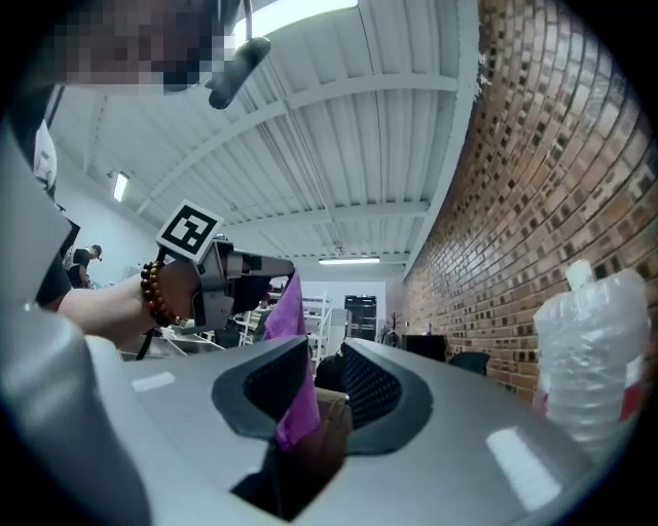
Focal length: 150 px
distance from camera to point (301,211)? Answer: 119.2 inches
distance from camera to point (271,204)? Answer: 112.4 inches
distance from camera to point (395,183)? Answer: 93.5 inches
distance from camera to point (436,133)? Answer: 60.7 inches
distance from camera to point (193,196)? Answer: 97.2 inches
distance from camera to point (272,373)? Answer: 2.6 inches
